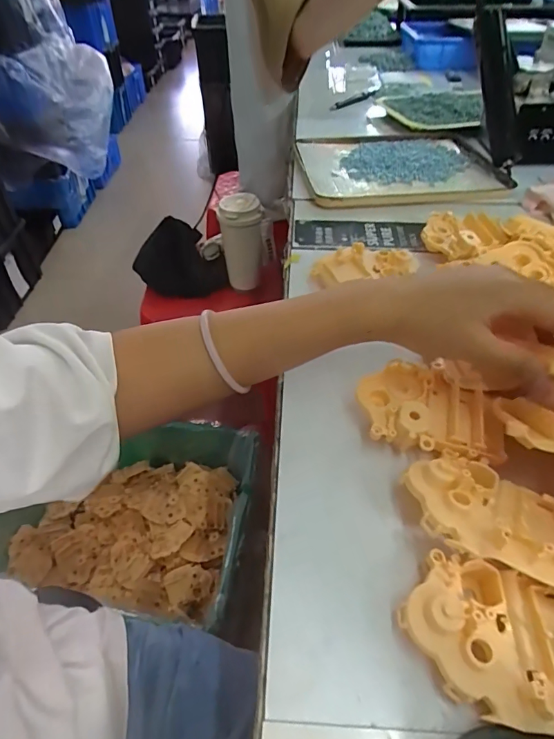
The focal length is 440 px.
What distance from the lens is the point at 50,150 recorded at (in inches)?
71.36

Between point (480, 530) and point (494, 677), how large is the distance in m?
0.064

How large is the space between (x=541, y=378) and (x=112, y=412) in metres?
0.256

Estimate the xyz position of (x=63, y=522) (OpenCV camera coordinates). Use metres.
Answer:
(-0.509, 0.364, 1.038)

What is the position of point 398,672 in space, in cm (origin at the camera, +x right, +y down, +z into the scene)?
(5.9, 14.6, 21.0)

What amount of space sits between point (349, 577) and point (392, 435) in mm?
90

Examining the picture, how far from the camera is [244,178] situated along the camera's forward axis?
127.5 centimetres

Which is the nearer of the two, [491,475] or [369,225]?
[491,475]

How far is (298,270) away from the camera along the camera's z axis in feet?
1.509

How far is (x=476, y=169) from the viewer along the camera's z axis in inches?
23.83

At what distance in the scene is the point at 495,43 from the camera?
0.554m

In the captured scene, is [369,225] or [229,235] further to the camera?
[229,235]

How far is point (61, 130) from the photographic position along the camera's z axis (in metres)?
1.748

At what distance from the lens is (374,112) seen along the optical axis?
0.827 meters

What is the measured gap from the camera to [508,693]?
19.0 cm

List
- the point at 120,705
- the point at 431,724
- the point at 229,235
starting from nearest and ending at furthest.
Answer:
the point at 431,724 → the point at 120,705 → the point at 229,235

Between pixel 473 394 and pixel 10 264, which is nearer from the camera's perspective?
pixel 473 394

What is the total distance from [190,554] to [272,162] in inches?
39.43

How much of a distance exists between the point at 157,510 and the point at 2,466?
82.8cm

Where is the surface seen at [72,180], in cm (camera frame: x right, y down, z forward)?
(-98.5, -91.1, 210.4)

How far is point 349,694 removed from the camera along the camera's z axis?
0.205 metres

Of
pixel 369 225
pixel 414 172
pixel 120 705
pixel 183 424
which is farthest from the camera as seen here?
pixel 183 424

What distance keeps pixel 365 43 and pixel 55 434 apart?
158.7 cm
